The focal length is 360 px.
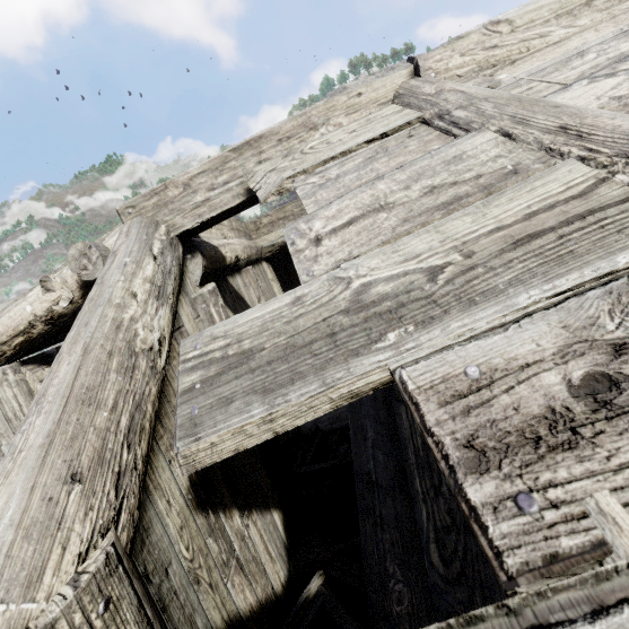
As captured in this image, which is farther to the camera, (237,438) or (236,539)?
(236,539)

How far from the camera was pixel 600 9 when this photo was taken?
2680 mm

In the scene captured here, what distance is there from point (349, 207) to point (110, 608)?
1800mm

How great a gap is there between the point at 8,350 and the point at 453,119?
168 inches

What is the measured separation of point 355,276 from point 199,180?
2.05 meters

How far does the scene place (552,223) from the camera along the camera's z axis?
1243 millimetres

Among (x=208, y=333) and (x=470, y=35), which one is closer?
(x=208, y=333)

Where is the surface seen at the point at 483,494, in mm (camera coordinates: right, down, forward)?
(367, 389, 786)

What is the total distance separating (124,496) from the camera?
134 centimetres

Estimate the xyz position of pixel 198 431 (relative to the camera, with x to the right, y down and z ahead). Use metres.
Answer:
(-0.40, 0.40, 1.23)

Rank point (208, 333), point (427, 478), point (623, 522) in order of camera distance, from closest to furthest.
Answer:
1. point (623, 522)
2. point (208, 333)
3. point (427, 478)

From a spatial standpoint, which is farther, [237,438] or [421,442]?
[421,442]

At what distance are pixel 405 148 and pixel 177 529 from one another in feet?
7.84

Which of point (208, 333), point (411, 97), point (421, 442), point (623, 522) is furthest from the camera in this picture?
point (411, 97)

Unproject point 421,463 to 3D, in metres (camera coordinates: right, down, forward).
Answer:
(0.63, 0.87, 2.12)

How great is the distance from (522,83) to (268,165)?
176 cm

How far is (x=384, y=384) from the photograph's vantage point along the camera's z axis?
1165mm

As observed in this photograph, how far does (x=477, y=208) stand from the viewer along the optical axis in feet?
4.75

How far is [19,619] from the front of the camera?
3.01 ft

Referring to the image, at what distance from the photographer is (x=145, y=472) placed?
1.54 m

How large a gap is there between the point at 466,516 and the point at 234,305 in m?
3.84

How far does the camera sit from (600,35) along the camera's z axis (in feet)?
7.75

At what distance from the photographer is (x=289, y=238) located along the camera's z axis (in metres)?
1.90
